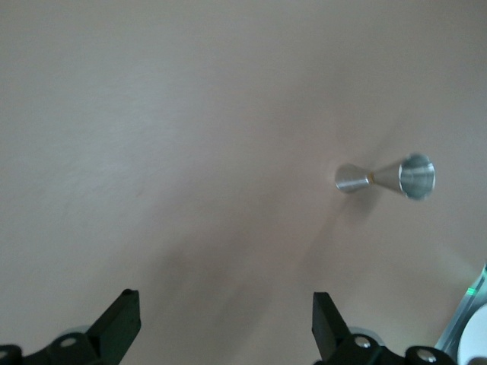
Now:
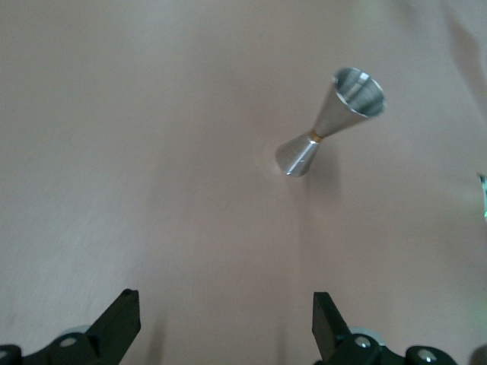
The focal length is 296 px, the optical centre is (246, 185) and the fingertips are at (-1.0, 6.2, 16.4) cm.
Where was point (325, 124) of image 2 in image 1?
[381, 176]
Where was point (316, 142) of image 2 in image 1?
[369, 182]
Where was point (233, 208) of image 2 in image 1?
[287, 193]
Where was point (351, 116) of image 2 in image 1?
[400, 188]
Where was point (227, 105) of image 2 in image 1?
[324, 113]
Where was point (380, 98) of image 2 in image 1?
[428, 189]
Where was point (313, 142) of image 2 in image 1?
[367, 181]
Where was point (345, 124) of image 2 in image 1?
[393, 188]
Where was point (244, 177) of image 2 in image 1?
[306, 174]
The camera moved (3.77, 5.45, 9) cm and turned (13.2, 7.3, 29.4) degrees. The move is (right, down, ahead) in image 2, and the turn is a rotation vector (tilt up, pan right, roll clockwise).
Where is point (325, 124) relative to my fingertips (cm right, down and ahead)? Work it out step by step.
Same point in image 1: (381, 176)
Lens distortion: small
Corrected for the turn = (381, 176) rotated by (-13.2, -7.3, -29.4) degrees = (335, 188)
Disparity in y = 188 - 124 = 64 px
Pixels from centre = 188 - 185 = 3 px
Depth = (focal length · move down - pixels from centre · move ahead) / disparity = (296 · 5.45 - 3 · 9) / 64 = (1613.2 - 27) / 64 = 1586.2 / 64 = 24.8 cm
Right of the camera = (x - centre x) · depth / focal length = (325 - 246) · 24.8 / 296 = 6.6 cm
Down from the camera = (y - centre y) · depth / focal length = (124 - 185) · 24.8 / 296 = -5.1 cm
Offset = (right, down, depth) - fingertips = (6.6, -5.1, 24.8) - (-1.0, 6.2, 16.4) = (7.6, -11.3, 8.4) cm
Between the fingers? no
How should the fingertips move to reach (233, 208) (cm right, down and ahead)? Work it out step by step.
Same point in image 1: (287, 193)
Lens distortion: small
Corrected for the turn = (287, 193) rotated by (-13.2, -7.3, -29.4) degrees = (267, 247)
Disparity in y = 247 - 208 = 39 px
Pixels from centre = 247 - 185 = 62 px
Depth = (focal length · move down - pixels from centre · move ahead) / disparity = (296 · 5.45 - 62 · 9) / 39 = (1613.2 - 558) / 39 = 1055.2 / 39 = 27.1 cm
Right of the camera = (x - centre x) · depth / focal length = (233 - 246) · 27.1 / 296 = -1.2 cm
Down from the camera = (y - centre y) · depth / focal length = (208 - 185) · 27.1 / 296 = 2.1 cm
Offset = (right, down, depth) - fingertips = (-1.2, 2.1, 27.1) - (-1.0, 6.2, 16.4) = (-0.2, -4.1, 10.7) cm
Between the fingers? no
